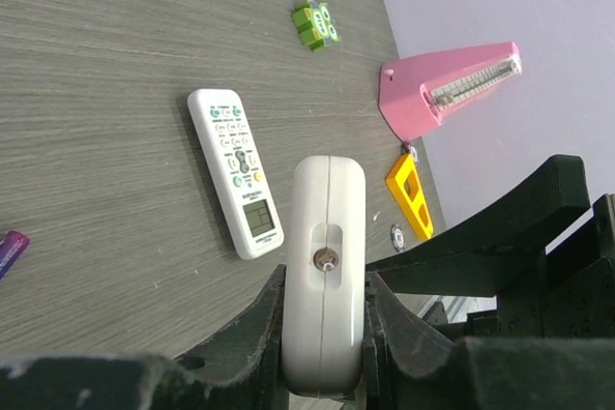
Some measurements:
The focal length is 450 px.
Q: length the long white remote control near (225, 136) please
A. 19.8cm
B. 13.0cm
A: B
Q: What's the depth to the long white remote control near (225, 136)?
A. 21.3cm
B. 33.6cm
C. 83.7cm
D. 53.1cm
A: B
